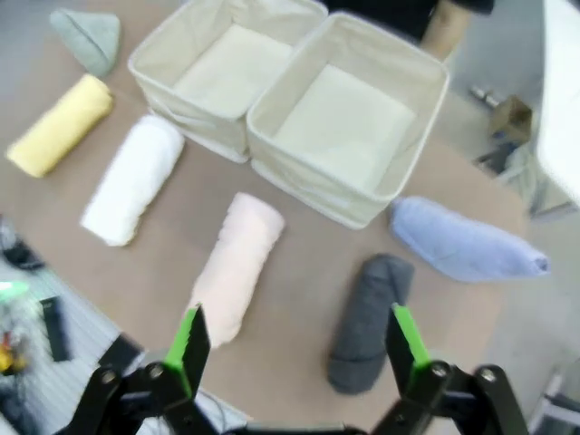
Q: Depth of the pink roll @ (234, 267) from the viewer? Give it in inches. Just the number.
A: 17.1
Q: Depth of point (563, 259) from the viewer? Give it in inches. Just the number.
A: 57.9
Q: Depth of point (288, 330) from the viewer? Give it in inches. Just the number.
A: 19.3
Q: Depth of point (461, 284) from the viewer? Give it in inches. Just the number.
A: 20.3
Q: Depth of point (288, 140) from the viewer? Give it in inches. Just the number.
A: 21.5
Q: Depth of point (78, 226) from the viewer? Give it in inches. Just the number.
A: 19.9
